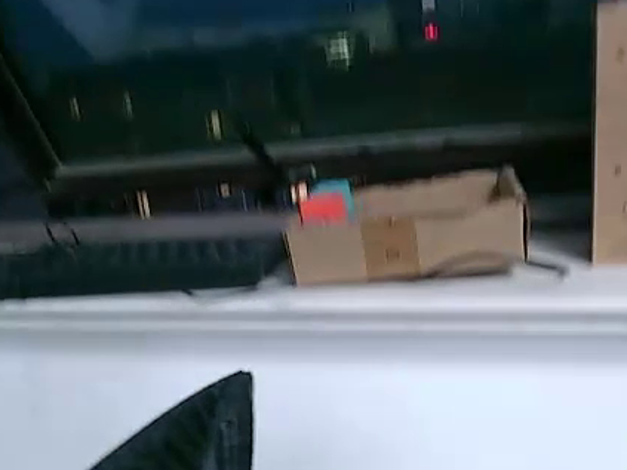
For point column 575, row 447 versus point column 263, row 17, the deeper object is point column 263, row 17.
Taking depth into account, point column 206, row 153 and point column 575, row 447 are 461 millimetres apart.
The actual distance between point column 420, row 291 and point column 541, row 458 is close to 168 millimetres.
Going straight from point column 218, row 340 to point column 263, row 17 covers 325 millimetres.
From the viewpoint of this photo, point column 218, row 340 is 591 millimetres away.
